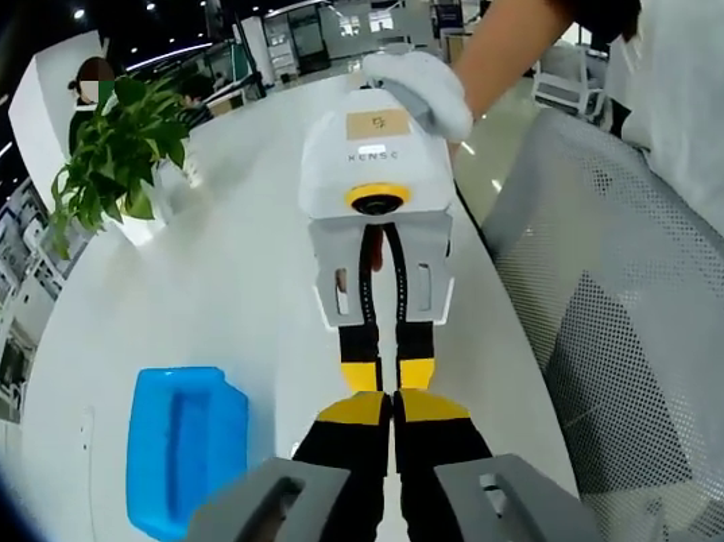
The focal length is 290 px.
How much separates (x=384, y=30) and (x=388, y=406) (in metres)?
5.979

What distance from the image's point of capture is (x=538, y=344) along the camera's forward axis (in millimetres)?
226

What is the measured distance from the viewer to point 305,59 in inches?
170.97

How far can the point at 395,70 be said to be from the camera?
104 mm

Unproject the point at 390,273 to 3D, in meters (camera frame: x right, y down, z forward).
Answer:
(0.029, 0.002, 0.297)

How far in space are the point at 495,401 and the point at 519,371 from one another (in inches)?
1.29

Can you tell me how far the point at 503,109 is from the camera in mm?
2668

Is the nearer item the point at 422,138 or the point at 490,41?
the point at 422,138

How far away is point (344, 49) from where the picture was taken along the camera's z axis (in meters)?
4.224

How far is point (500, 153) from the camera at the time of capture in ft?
6.549

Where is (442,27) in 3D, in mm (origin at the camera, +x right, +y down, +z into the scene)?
(1447, -4799, 3916)

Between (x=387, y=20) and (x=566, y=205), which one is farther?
(x=387, y=20)

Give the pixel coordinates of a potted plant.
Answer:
(108, 161)

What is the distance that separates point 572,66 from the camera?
1198 millimetres

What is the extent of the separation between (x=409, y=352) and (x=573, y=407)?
0.169 metres

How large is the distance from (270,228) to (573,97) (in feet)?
7.233

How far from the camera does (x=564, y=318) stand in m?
0.200

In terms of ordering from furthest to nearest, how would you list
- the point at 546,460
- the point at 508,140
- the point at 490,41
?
the point at 508,140 → the point at 490,41 → the point at 546,460
